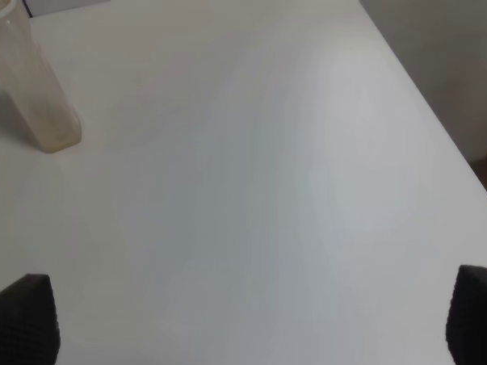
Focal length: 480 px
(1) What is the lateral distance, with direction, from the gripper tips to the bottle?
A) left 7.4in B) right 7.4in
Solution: A
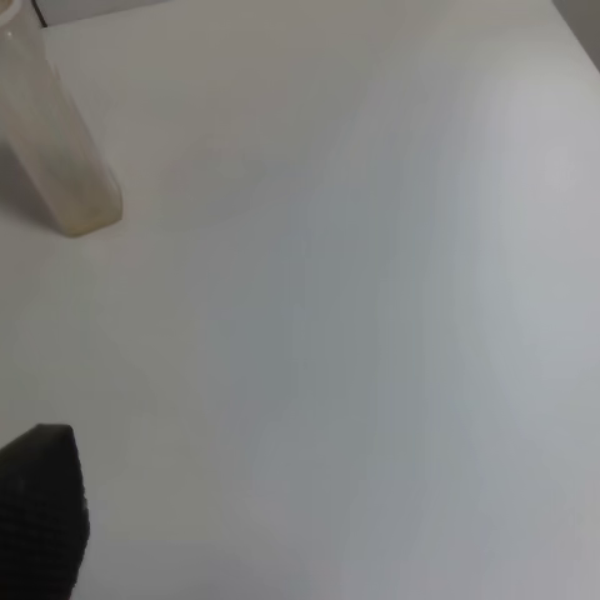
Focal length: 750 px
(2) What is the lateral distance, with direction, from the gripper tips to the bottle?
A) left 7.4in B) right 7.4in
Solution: A
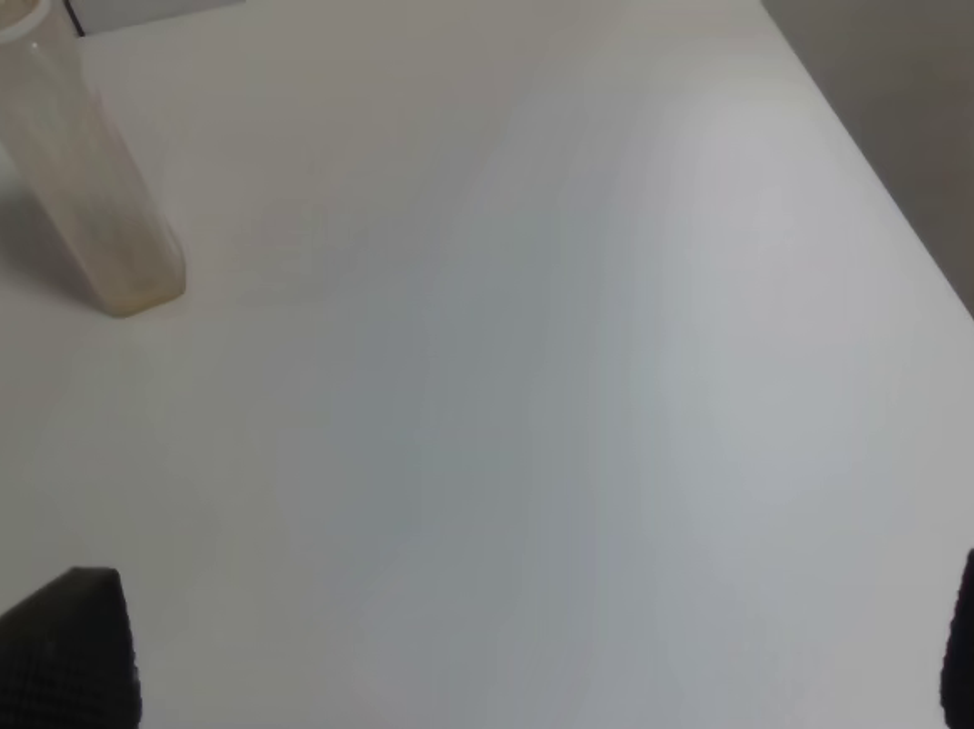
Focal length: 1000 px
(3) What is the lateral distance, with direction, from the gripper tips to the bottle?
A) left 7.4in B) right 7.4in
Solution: A
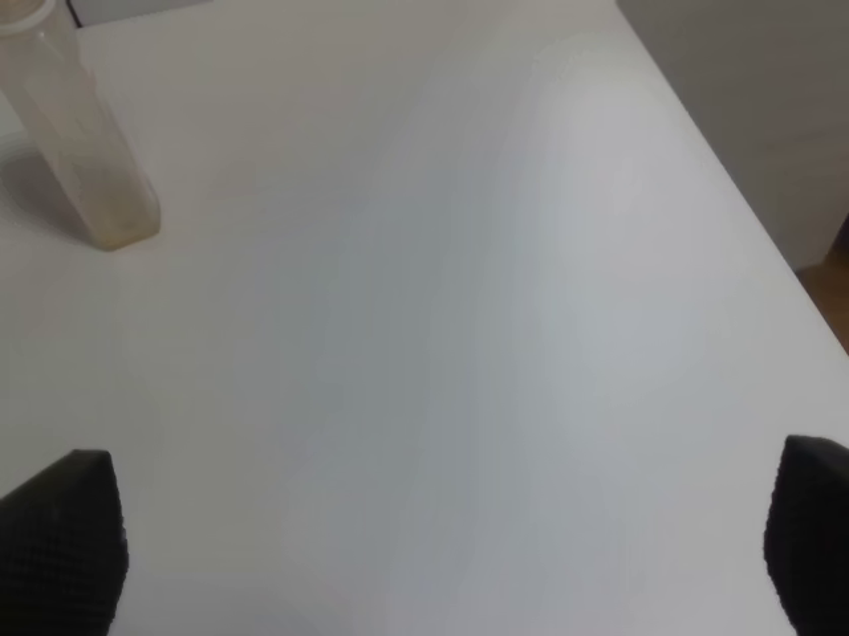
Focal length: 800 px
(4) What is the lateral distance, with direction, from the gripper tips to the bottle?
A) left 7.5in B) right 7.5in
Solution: A
